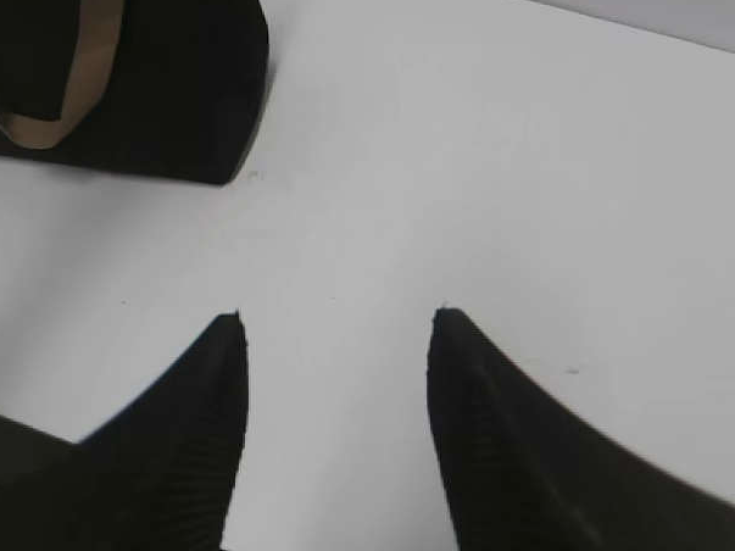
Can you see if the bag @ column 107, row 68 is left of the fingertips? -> yes
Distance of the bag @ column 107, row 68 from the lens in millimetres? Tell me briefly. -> Roughly 422 millimetres from the viewpoint.
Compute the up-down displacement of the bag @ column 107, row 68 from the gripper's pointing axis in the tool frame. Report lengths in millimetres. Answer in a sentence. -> Moving 6 millimetres up aligns it.
